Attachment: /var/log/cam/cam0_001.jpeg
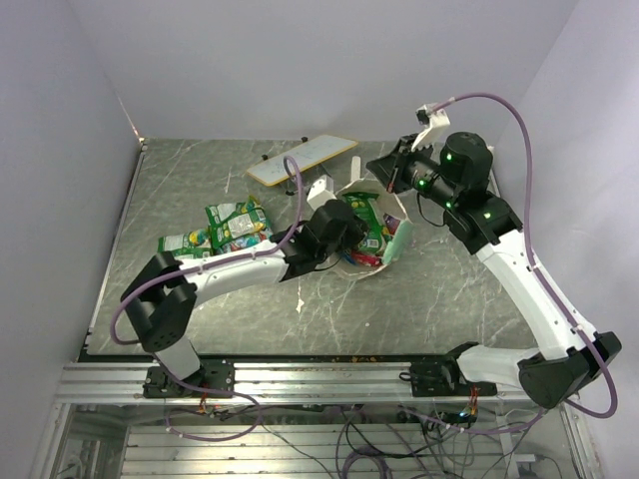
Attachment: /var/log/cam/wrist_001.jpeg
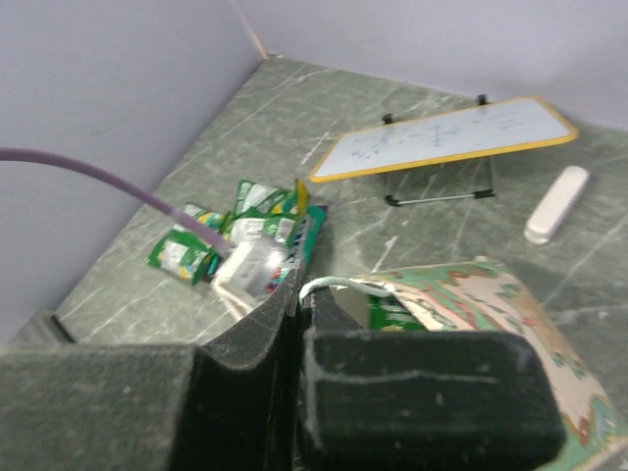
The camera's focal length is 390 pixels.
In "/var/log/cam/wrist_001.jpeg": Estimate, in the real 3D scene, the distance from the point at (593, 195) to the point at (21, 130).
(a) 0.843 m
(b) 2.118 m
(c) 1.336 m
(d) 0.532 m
(a) 0.843 m
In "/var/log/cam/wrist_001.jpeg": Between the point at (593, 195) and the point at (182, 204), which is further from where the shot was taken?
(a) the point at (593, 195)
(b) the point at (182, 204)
(b) the point at (182, 204)
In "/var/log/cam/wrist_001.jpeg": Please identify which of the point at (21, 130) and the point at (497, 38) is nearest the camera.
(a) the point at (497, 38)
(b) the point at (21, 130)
(a) the point at (497, 38)
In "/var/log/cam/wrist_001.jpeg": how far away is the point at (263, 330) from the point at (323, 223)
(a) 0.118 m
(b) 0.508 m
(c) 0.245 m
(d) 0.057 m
(b) 0.508 m
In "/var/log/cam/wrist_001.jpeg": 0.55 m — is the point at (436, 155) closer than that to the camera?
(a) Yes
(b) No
(a) Yes
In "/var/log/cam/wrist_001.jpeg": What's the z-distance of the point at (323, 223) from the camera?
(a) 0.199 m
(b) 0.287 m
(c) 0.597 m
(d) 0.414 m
(c) 0.597 m
